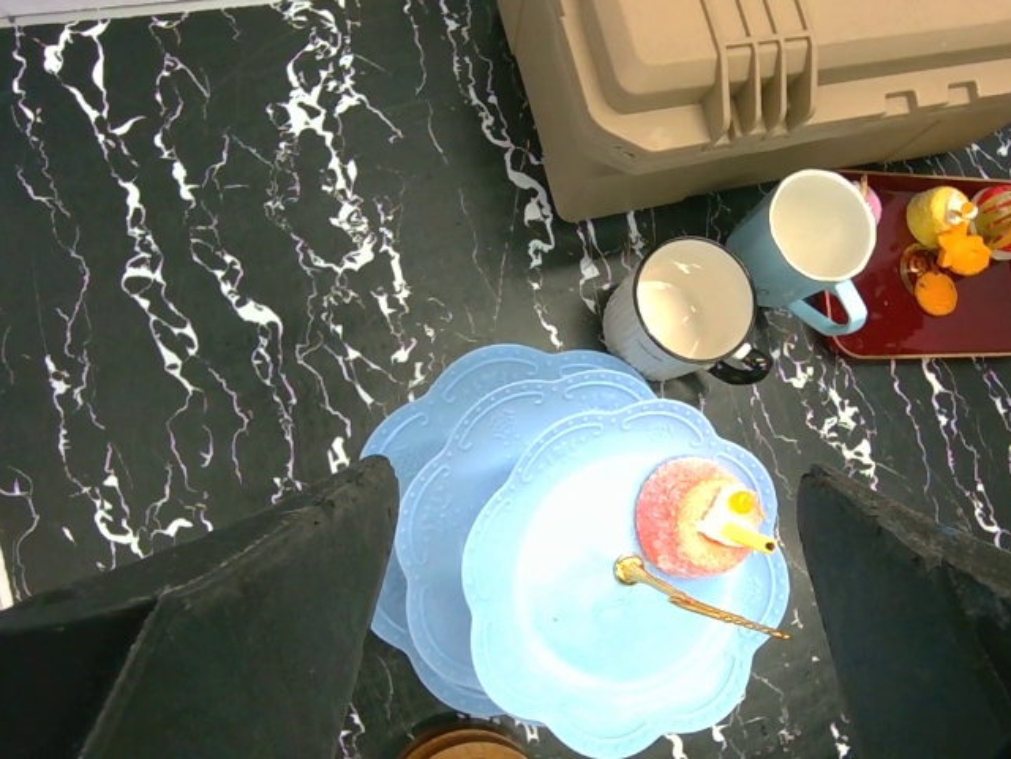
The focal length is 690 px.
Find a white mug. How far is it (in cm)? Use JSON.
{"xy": [680, 309], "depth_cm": 45.9}
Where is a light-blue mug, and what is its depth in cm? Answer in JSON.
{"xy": [801, 244], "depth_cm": 47.2}
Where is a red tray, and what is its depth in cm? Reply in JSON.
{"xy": [1000, 323], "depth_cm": 63.5}
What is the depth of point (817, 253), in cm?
47.4
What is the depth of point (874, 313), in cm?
60.1
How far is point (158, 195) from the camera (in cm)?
47.3
